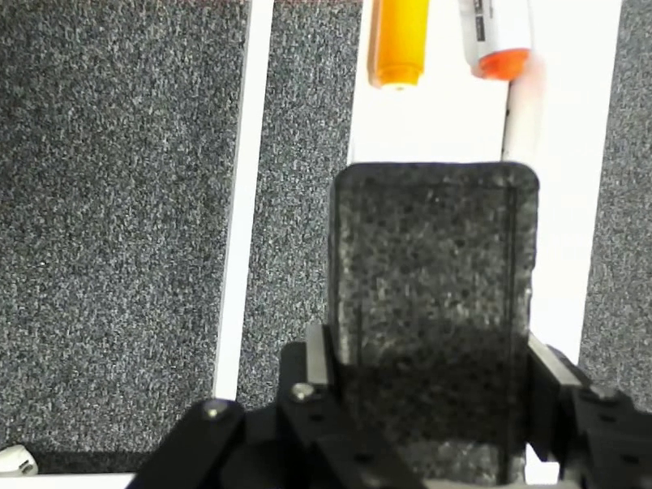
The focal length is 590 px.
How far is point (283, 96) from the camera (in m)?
0.907
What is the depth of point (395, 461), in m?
0.097
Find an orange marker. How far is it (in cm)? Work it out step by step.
Position in the image: (399, 49)
Edge pixels: (374, 42), (424, 44)
Apparent size = sqrt((424 - 374)^2 + (44 - 42)^2) = 50 px
True size: about 1.7 cm
Depth = focal length * true size / apparent size = 590 * 1.7 / 50 = 20.1 cm
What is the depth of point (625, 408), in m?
0.123
